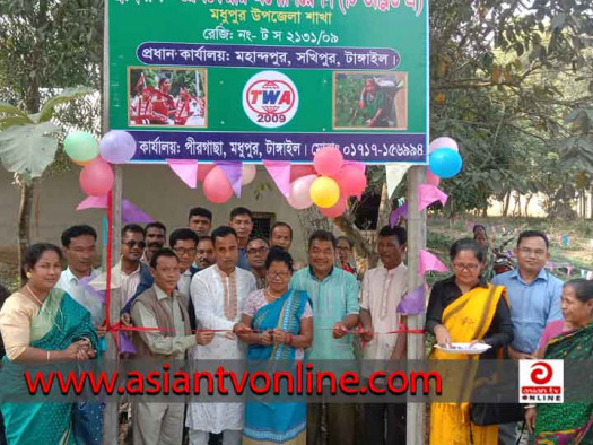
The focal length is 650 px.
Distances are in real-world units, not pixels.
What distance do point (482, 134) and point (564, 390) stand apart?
9.71 ft

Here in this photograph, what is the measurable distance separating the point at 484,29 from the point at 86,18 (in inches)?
140

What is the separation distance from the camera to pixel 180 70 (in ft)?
11.5

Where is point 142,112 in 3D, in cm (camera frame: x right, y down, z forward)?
(-83, -60, 348)

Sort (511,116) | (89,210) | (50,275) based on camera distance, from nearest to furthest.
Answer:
(50,275) → (511,116) → (89,210)

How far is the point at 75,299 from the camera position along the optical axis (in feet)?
12.6

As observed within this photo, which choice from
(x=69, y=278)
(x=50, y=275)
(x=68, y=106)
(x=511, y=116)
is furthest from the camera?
(x=68, y=106)

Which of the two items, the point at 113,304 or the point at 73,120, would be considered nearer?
the point at 113,304

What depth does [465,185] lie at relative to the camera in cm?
525

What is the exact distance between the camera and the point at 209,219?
5242 millimetres

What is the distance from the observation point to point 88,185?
3426mm

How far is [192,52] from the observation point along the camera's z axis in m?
3.52

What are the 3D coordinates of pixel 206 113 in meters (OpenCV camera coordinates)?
(-0.50, -0.60, 3.53)

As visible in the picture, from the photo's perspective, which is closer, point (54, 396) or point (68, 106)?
point (54, 396)

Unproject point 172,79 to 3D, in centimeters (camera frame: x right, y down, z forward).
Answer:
(-68, -78, 350)

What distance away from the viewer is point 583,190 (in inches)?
199

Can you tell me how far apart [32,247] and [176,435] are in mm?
1460

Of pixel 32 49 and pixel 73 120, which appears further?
pixel 73 120

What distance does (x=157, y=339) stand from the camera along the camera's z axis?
12.4ft

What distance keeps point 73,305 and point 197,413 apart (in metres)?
1.09

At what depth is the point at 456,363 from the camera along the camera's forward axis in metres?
3.83

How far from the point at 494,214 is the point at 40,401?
78.3ft

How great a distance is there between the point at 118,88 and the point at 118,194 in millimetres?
576
